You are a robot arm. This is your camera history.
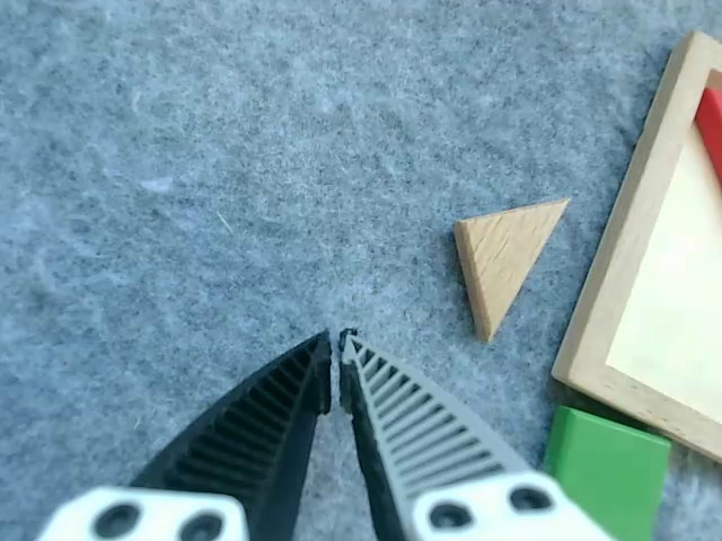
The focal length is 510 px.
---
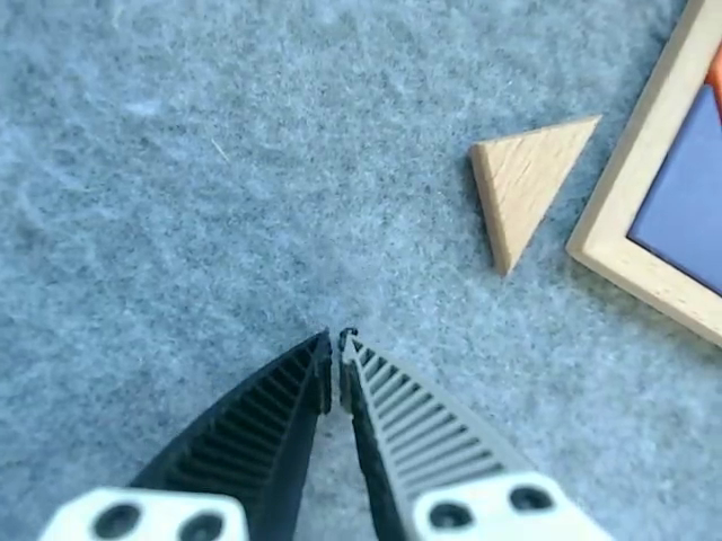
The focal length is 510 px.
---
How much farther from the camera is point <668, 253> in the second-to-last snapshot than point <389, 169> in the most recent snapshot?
1.1 inches
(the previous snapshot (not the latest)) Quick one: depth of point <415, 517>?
around 2.8 inches
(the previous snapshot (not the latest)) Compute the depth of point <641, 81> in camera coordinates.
around 6.5 inches
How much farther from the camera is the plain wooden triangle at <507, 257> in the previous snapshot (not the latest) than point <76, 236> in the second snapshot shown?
0.8 inches
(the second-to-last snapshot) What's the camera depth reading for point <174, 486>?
around 3.1 inches
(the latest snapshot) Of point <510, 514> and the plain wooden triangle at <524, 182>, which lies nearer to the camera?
point <510, 514>
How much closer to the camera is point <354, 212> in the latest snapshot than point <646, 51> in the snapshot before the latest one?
1.5 inches
